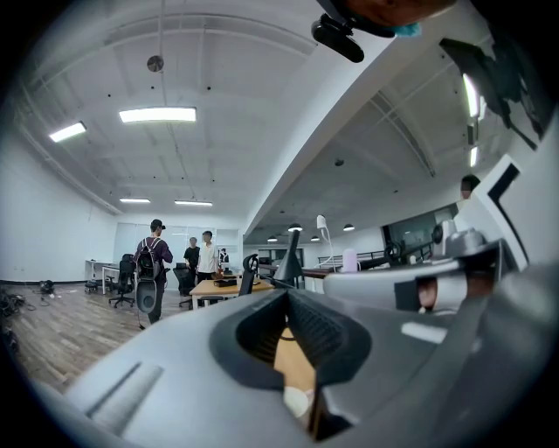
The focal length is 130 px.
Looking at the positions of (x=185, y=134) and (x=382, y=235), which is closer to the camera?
(x=185, y=134)

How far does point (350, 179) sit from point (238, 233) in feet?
14.079

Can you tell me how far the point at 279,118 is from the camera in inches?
81.44

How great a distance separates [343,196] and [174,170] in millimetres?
5636

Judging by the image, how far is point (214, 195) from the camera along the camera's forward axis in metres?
4.590

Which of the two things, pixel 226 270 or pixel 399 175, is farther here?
pixel 399 175

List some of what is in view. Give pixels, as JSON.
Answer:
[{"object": "white ceiling", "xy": [218, 70]}]

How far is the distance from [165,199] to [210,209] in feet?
5.888

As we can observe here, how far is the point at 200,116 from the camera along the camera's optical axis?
1785 mm

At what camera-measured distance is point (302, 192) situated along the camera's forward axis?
4.272 m

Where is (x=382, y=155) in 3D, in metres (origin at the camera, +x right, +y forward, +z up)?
(2.587, 2.701, 1.763)

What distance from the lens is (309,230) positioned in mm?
6313

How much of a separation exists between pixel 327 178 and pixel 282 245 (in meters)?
4.007

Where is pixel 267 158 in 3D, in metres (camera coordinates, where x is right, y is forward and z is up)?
(-0.362, 3.157, 1.652)

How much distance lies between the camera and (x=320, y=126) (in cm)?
96.1

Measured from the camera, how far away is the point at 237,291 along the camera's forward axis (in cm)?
135.4

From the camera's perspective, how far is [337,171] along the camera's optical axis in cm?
339.6

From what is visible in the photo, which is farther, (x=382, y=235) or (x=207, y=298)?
(x=382, y=235)
